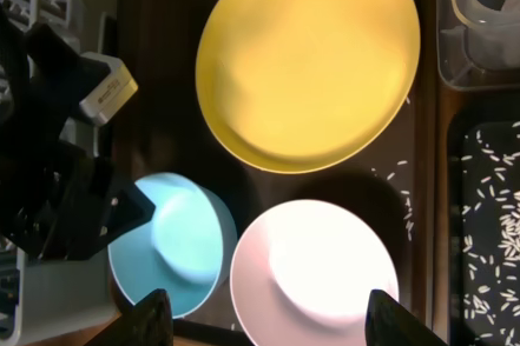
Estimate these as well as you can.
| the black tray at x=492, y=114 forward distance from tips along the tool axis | 7.3 inches |
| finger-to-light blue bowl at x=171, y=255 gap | 11.3 inches |
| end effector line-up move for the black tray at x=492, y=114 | 6.1 inches to the right, then 0.2 inches up |
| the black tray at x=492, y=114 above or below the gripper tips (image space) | above |
